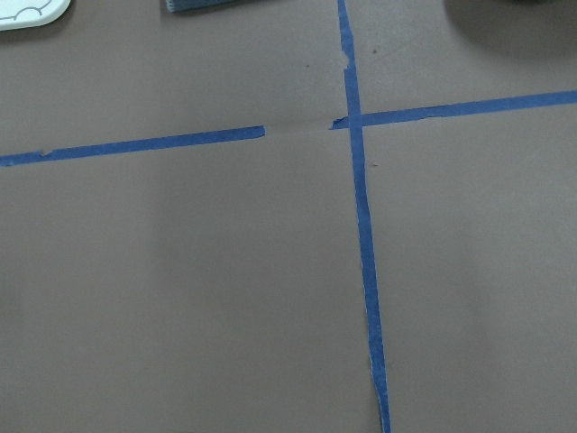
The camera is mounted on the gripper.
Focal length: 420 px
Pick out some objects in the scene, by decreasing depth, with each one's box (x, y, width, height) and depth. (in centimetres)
1. blue tape: [0, 126, 266, 41]; 33.7 cm
2. blue tape: [331, 90, 246, 40]; 32.1 cm
3. blue tape: [338, 0, 53, 433]; 29.5 cm

